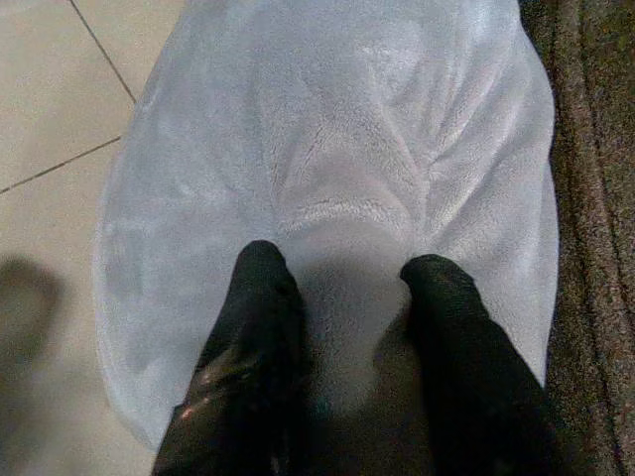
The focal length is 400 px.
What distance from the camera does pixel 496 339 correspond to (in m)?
0.068

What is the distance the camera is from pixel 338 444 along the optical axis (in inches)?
2.56

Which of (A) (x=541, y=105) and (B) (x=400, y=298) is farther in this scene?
(A) (x=541, y=105)

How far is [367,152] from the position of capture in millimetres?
103

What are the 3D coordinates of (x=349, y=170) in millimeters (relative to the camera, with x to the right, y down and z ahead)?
(8, -16, 99)

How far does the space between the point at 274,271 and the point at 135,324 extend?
8.0 centimetres

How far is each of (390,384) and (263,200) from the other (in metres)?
0.062

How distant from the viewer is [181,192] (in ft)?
0.445

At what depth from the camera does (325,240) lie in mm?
88

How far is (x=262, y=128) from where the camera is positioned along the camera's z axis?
0.382ft

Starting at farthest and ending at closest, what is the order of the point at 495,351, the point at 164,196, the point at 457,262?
the point at 164,196
the point at 457,262
the point at 495,351

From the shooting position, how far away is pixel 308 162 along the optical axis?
0.341 feet

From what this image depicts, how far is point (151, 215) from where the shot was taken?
0.141m

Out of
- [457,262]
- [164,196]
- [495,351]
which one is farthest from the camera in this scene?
[164,196]

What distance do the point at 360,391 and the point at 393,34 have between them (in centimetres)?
9.9

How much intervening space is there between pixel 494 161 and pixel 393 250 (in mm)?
64

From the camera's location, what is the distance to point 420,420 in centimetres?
6.9

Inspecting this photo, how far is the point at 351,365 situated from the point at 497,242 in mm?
68

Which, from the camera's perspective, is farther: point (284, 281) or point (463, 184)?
point (463, 184)

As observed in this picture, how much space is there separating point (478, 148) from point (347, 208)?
6.0 centimetres

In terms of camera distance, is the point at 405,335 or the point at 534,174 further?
the point at 534,174

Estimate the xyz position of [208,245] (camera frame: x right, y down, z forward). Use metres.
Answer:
(-0.033, 0.003, 0.124)

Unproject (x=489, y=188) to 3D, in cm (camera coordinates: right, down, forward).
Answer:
(5.3, -1.4, 12.4)
